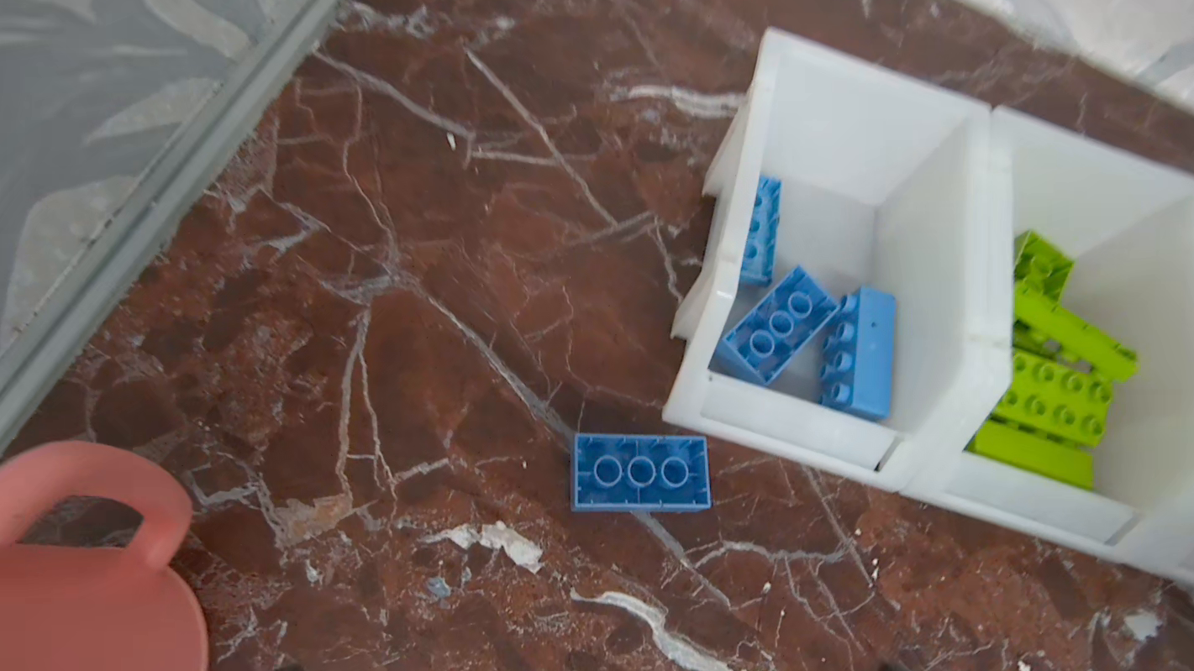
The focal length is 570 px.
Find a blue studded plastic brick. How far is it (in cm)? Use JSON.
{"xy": [631, 471], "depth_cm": 27.2}
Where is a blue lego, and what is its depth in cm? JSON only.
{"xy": [766, 254], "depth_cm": 31.8}
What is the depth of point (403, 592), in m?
0.26
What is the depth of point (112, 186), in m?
0.33
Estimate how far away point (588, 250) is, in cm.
31.9
